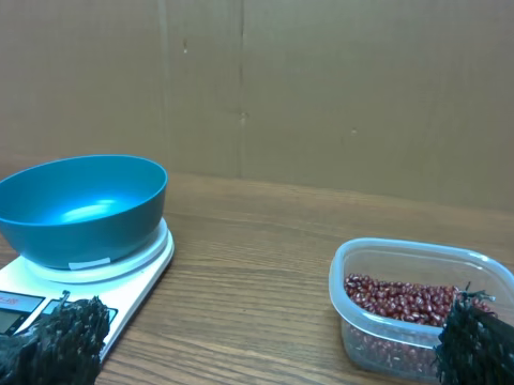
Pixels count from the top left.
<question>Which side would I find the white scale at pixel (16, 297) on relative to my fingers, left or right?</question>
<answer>Left.</answer>
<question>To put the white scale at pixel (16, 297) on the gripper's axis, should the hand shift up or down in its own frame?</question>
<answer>Move the gripper down.</answer>
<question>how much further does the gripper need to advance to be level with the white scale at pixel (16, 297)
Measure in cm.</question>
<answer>Looks like 17.5 centimetres.</answer>
